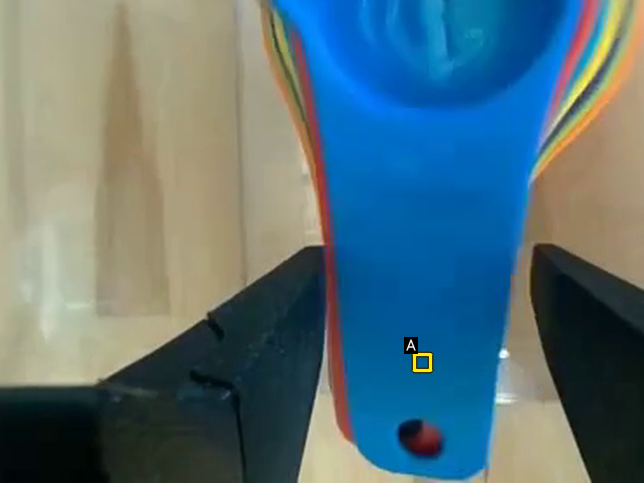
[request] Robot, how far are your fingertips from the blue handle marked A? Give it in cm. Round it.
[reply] Measured at the fingertips, my distance to the blue handle marked A is 2 centimeters.
